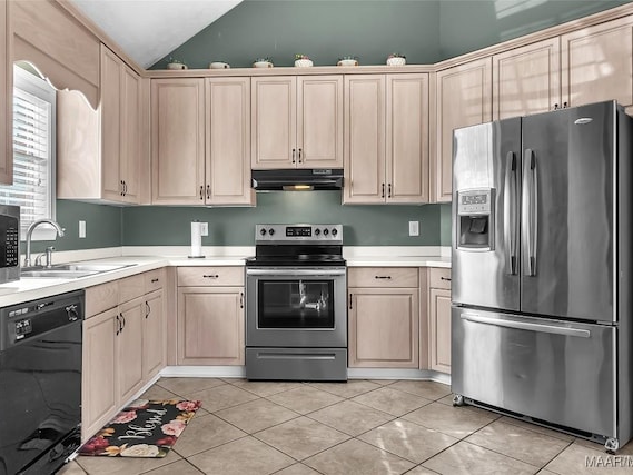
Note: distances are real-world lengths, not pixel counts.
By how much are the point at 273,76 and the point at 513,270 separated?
237 centimetres

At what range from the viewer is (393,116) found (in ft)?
12.5

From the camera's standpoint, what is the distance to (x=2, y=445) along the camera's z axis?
1.72m

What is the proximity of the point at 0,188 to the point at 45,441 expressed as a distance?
1.51 m

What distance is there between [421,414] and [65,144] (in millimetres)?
2942

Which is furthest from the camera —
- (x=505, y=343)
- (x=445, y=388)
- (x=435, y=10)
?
(x=435, y=10)

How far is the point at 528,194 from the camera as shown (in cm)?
272

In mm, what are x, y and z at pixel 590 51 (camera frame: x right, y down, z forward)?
(1655, -1125, 2913)

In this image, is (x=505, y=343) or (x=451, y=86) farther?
(x=451, y=86)

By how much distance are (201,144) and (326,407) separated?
7.47 feet

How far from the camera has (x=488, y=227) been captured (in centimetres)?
291

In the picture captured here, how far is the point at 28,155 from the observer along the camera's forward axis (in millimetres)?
2881

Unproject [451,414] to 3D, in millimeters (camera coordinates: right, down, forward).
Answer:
(837, 1103, 2968)

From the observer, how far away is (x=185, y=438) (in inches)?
101

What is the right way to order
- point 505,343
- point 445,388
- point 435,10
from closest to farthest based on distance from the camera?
point 505,343, point 445,388, point 435,10

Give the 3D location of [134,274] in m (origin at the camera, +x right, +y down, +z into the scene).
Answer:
(-1.15, 0.23, 2.94)

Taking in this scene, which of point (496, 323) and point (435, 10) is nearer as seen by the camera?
point (496, 323)

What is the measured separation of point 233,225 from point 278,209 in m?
0.44

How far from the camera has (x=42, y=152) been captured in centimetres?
305

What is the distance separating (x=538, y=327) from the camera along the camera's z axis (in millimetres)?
2697

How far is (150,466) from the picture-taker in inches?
89.8

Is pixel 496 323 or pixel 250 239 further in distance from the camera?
pixel 250 239

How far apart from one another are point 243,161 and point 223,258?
812 millimetres
